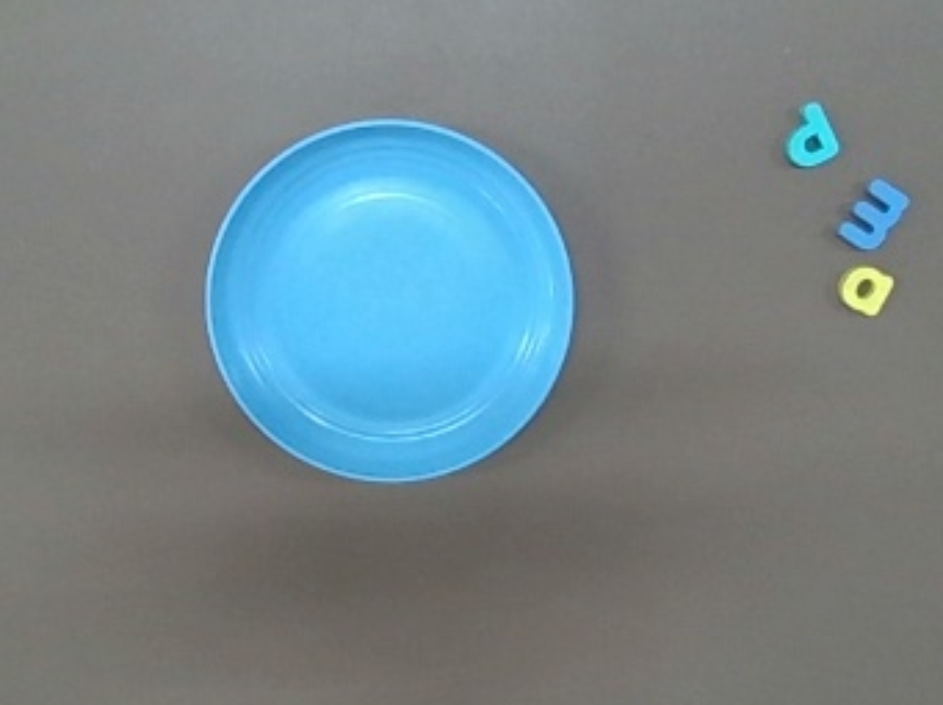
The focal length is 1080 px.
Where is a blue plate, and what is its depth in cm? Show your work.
Position in the image: (388, 269)
Endpoints: (208, 299), (571, 299)
Size in pixels = 571 − 208 = 363 px
Actual size ≈ 19.6 cm
Depth = focal length × actual size / size in pixels = 1080 × 19.6 / 363 = 58.3 cm
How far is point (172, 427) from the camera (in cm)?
61.9
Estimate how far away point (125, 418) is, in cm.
61.9
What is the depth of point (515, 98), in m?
0.58
